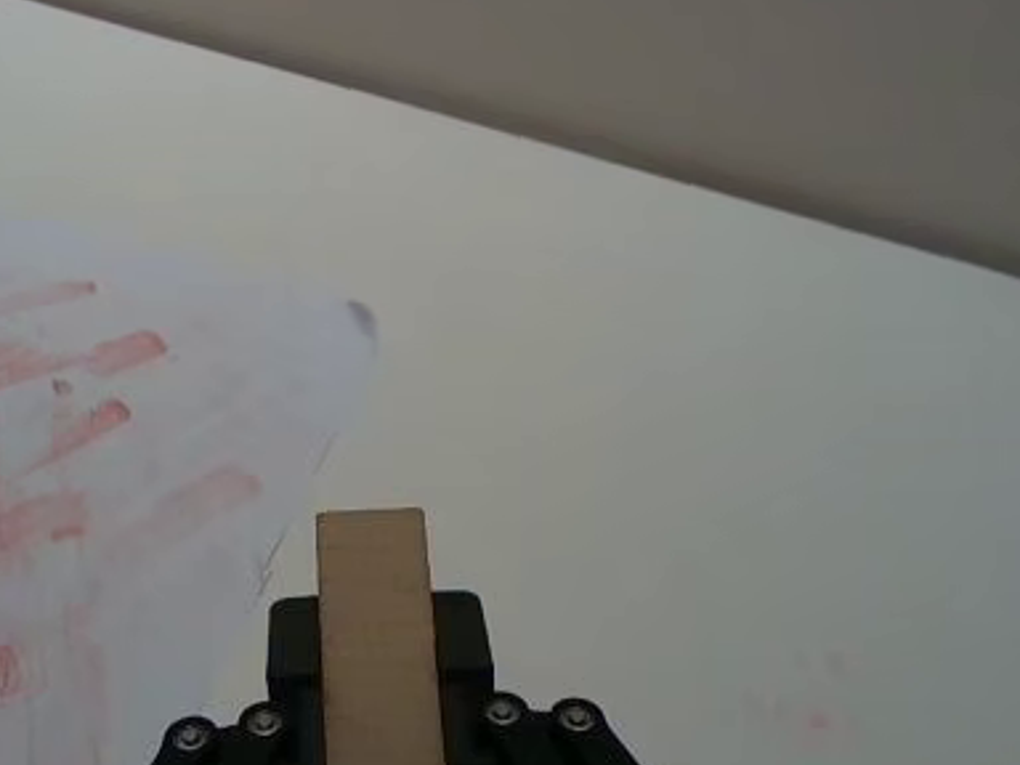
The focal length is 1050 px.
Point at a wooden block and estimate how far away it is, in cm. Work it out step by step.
Pixel: (378, 668)
Edges: (319, 671), (436, 667)
Span in the image = √((436 − 319)² + (671 − 667)²) = 117 px
Actual span ≈ 1.7 cm
Depth = focal length × actual span ÷ span in the image = 1050 × 1.7 ÷ 117 = 15.3 cm
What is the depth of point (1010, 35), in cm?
27.3
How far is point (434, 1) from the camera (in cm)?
33.3
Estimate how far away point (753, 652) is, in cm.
23.4
